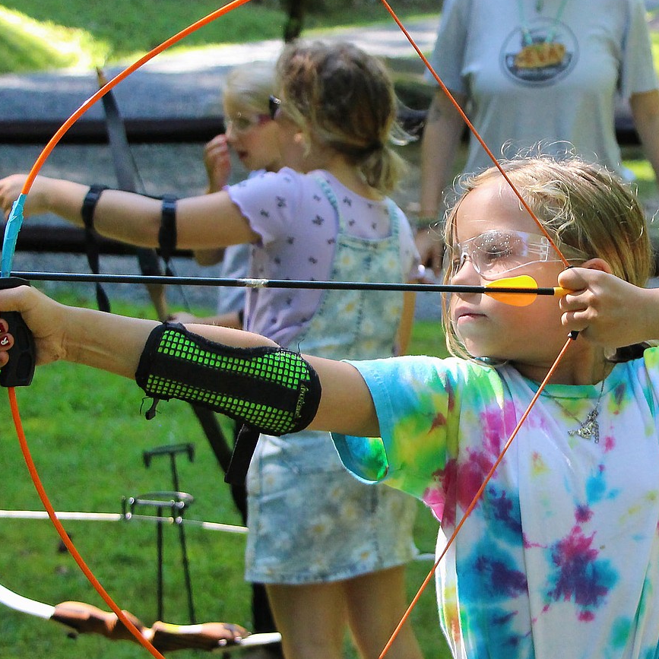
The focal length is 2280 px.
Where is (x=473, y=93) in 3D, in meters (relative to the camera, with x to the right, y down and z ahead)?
(0.35, -0.57, 5.55)

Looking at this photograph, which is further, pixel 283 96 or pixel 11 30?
pixel 11 30

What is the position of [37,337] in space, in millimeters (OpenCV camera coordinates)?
(-316, 8, 2470)

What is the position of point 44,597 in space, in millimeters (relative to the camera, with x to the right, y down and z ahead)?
(-815, 767, 6527)

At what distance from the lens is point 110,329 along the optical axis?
98.8 inches

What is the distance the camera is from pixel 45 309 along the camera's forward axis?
2432mm

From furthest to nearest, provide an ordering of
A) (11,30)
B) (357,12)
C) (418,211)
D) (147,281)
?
(357,12), (11,30), (418,211), (147,281)

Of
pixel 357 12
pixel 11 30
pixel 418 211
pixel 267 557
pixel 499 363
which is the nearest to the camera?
pixel 499 363

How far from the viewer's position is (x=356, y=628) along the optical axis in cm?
449

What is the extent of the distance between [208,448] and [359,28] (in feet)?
78.7

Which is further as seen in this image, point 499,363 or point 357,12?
point 357,12

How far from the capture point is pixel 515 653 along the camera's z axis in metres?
2.77

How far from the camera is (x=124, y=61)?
2820 centimetres

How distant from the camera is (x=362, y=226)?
4.46 meters

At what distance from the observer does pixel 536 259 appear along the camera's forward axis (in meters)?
2.94

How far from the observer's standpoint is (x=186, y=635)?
4.40 metres

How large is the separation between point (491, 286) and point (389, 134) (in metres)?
2.09

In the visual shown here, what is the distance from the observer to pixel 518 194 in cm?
290

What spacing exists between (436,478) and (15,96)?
2039 cm

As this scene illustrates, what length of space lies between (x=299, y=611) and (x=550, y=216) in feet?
5.03

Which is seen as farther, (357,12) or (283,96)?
(357,12)

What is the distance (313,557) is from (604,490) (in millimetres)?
1528

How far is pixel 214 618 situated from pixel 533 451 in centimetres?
356
